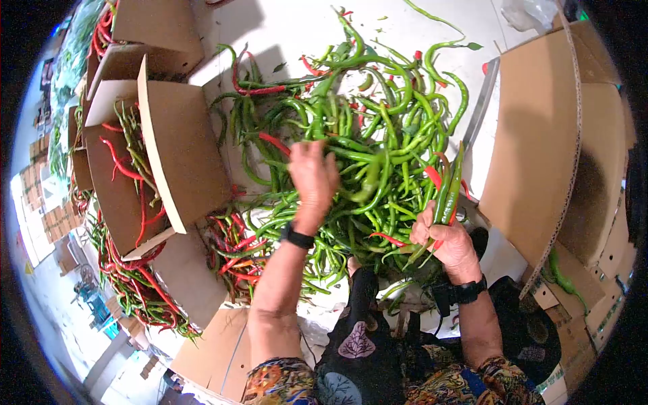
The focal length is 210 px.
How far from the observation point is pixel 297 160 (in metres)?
0.382

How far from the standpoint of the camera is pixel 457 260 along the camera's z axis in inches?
11.21

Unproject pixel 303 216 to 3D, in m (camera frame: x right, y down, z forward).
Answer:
(-0.038, 0.034, 0.343)

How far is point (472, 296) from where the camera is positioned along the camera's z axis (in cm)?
26.6

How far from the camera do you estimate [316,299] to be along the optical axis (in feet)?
2.181

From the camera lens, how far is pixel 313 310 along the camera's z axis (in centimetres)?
68.9

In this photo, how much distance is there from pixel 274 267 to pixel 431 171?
0.282 meters

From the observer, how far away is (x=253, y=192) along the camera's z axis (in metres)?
0.546

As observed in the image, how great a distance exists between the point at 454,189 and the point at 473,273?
0.157 metres

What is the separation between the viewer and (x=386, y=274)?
1.854 feet

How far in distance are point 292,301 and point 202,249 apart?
481mm

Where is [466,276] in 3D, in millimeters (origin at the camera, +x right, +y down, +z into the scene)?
(239, 138, 276)

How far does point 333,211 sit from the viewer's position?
1.440 ft

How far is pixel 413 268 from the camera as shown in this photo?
557mm

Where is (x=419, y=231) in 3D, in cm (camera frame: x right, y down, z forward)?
(14.0, 5.4, 28.8)

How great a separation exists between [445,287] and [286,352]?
28.4 centimetres
